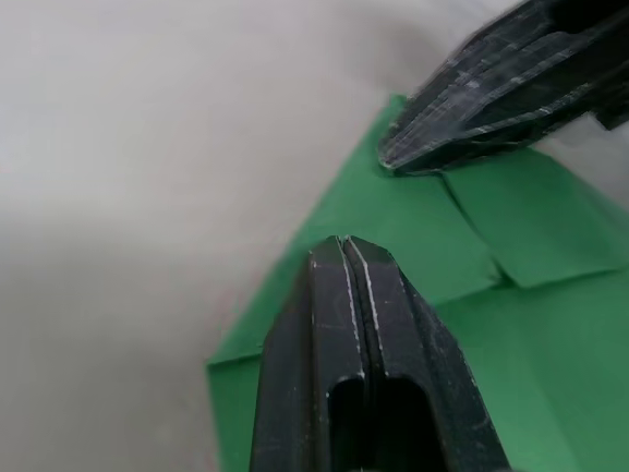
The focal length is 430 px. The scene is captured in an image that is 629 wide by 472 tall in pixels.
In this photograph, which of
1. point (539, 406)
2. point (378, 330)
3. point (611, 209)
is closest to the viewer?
point (378, 330)

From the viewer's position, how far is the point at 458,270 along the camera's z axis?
10.4 centimetres

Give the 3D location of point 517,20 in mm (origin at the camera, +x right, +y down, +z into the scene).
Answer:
(51, -54, 106)

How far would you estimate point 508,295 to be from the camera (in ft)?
0.35

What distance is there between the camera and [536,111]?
0.10 m

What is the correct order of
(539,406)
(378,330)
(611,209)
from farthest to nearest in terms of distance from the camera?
1. (611,209)
2. (539,406)
3. (378,330)

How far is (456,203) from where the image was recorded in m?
0.12

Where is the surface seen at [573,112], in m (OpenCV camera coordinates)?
(0.064, -0.030, 0.105)

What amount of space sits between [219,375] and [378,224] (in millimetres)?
50

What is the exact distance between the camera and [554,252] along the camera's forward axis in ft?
0.37

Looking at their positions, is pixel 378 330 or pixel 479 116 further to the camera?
pixel 479 116

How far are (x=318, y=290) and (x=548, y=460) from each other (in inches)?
2.67

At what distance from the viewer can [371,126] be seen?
0.435 feet

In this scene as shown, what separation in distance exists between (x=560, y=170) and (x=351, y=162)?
6.7cm

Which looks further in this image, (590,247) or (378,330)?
(590,247)

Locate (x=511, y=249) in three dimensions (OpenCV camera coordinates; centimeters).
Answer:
(5.1, 0.3, 11.0)

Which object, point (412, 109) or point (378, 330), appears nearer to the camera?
point (378, 330)

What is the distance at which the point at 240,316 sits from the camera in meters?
0.10

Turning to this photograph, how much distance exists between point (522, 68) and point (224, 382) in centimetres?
9.8

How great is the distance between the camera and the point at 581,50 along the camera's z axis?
100mm

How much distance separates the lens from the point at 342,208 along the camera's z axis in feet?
0.35

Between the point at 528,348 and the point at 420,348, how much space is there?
0.177ft

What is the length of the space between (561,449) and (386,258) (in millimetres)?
62
